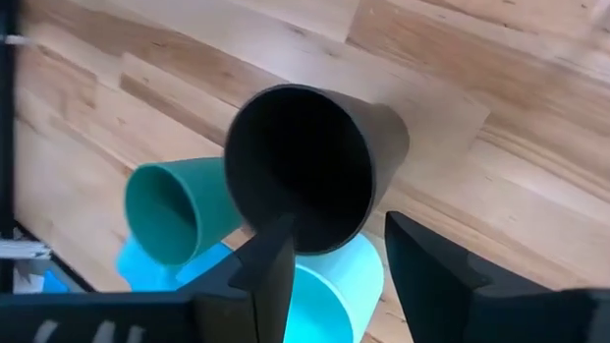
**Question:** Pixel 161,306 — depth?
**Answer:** 3.5 centimeters.

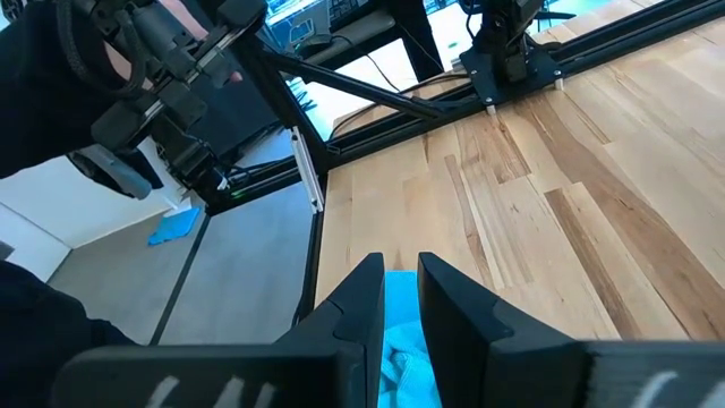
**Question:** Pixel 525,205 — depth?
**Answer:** 45.3 centimeters.

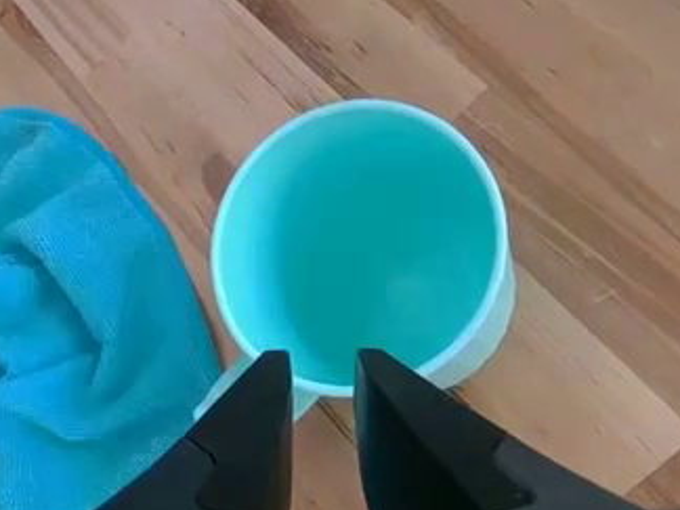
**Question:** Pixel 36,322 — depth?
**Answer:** 31.0 centimeters.

